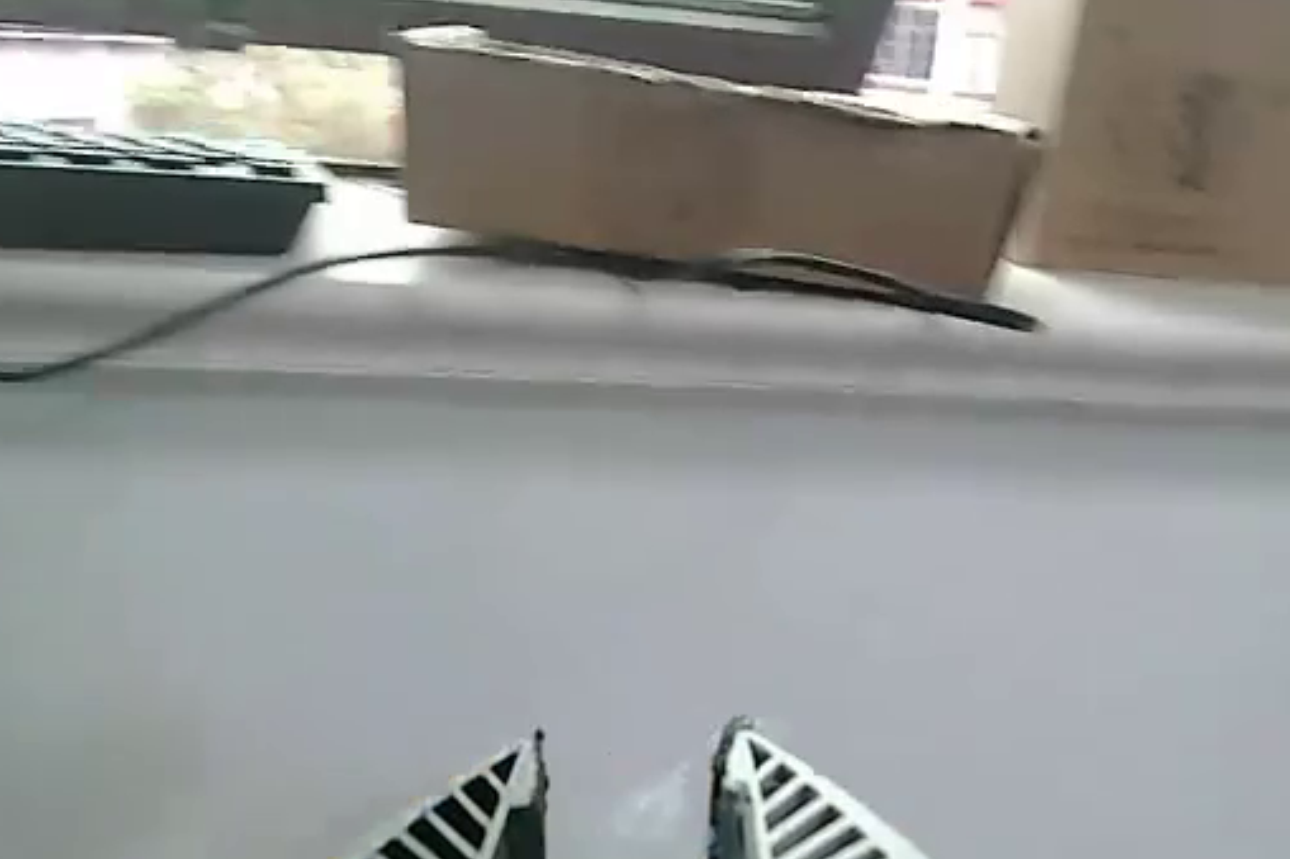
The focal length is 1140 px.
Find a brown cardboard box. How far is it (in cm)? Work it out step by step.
Position in the image: (536, 143)
Endpoints: (405, 119), (1010, 223)
Span in the image = sqrt((1010 - 405)^2 + (223 - 119)^2) = 614 px
Real span: about 17.7 cm
Depth = focal length * real span / span in the image = 1140 * 17.7 / 614 = 32.9 cm
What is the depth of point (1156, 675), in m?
0.47
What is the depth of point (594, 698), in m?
0.42
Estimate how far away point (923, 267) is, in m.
0.35
